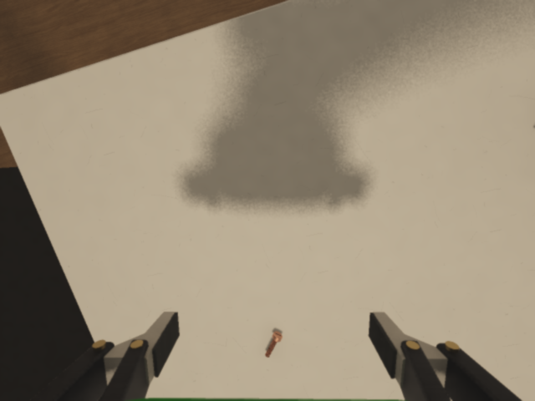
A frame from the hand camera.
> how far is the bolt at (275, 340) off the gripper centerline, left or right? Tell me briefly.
0.003 m to the right or so.
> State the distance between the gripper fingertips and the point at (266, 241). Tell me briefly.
It's 0.114 m.
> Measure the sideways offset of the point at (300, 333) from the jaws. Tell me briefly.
0.028 m to the right, more or less.
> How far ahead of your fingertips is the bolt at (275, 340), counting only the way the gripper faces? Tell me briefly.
About 0.105 m.
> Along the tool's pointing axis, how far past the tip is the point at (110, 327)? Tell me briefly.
Close to 0.117 m.
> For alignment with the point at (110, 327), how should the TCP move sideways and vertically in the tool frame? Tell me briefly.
Translate 0.162 m to the left and 0.088 m down.
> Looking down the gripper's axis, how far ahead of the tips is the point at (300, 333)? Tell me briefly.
0.114 m ahead.
